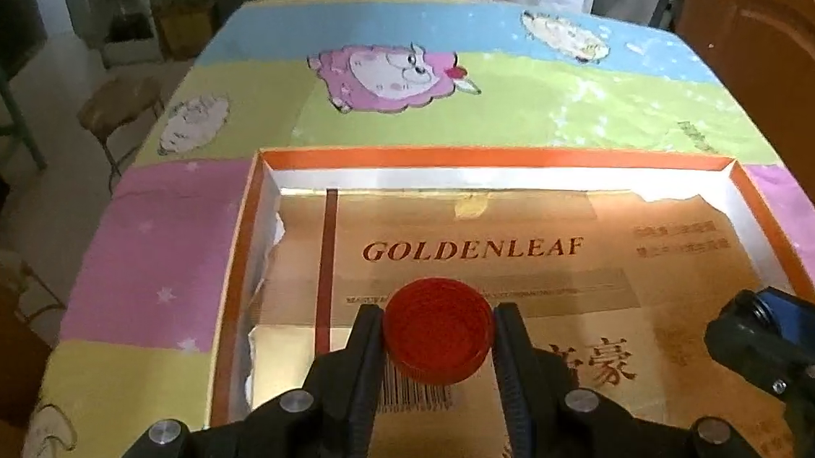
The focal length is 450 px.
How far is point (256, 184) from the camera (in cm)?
20.3
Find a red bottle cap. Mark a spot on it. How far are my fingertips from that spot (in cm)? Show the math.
Where the fingertips would meet: pixel (440, 317), depth ≈ 13.1 cm
Red bottle cap: pixel (436, 323), depth ≈ 11.6 cm
Ahead = object depth - fingertip depth = 11.6 - 13.1 = -1.5 cm
Right of the fingertips ≈ -0.1 cm
Down from the fingertips ≈ -0.2 cm
Total distance = √(ahead² + right² + down²) = √((-1.5)² + (-0.1)² + (-0.2)²) = 1.5 cm
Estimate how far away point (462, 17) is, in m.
0.420
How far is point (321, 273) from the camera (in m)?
0.203
